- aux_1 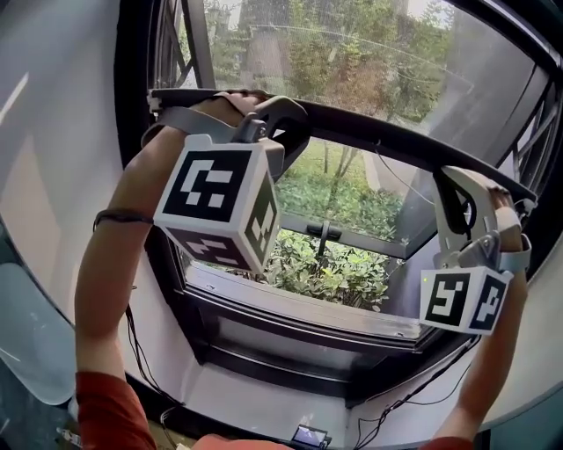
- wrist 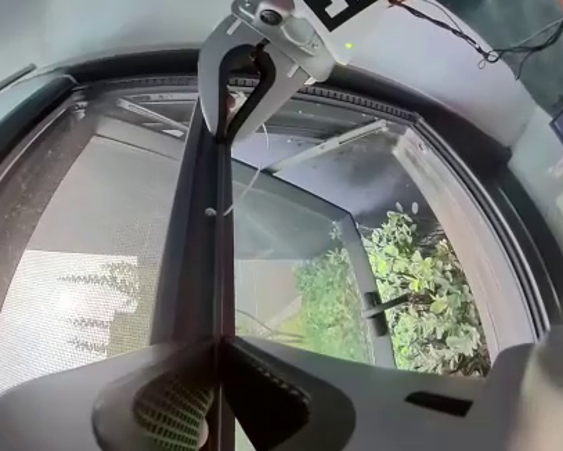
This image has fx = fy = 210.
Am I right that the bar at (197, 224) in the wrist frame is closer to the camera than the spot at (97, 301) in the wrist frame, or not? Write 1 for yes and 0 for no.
1
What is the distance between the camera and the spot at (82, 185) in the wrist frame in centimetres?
25.0 centimeters
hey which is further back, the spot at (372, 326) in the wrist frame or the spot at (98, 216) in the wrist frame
the spot at (372, 326) in the wrist frame
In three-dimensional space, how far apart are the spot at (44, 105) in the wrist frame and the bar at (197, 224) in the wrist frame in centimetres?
36.2 centimeters
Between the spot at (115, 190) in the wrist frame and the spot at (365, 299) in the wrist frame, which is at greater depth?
the spot at (365, 299) in the wrist frame
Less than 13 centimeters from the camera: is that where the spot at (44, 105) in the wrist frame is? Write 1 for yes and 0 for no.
0
